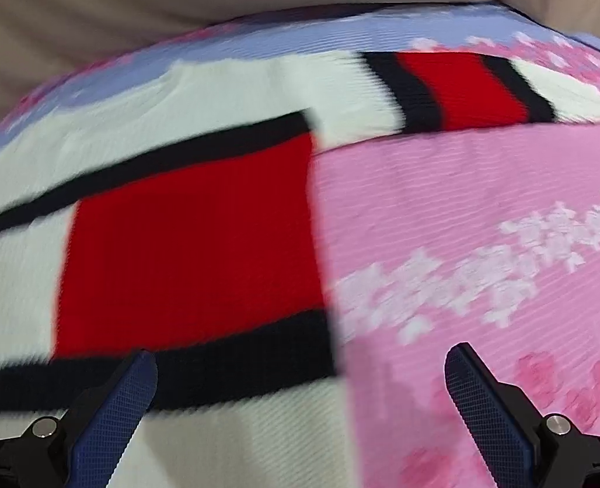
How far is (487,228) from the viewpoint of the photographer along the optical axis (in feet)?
0.802

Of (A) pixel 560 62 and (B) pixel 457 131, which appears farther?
(A) pixel 560 62

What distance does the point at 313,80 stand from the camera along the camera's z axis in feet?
1.246

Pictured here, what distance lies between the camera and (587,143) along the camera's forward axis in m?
0.293

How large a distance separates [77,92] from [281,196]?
0.432 metres

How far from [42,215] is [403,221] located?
1.131ft

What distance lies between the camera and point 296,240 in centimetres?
25.6

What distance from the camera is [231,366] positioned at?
0.672 ft

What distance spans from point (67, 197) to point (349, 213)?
0.281 metres

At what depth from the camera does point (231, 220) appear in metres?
0.273

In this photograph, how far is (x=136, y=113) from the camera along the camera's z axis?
0.382 meters

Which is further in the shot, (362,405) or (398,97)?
(398,97)

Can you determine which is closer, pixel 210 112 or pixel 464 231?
pixel 464 231

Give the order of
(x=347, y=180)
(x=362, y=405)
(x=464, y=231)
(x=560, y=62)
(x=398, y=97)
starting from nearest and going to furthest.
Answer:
(x=362, y=405) → (x=464, y=231) → (x=347, y=180) → (x=398, y=97) → (x=560, y=62)

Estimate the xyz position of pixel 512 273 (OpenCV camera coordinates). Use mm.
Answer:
(149, 20, 220)

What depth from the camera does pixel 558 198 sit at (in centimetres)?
25.2

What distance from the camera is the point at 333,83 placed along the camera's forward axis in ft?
1.222

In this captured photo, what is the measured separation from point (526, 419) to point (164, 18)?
71.6 cm

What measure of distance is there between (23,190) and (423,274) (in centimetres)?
43.0

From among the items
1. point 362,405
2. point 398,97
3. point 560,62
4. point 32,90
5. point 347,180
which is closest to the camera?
point 362,405

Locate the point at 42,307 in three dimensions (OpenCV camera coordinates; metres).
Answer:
(-0.211, 0.051, 0.236)

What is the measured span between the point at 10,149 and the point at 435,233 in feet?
1.867

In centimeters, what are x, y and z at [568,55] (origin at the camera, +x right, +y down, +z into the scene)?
(45.0, -31.6, 41.4)
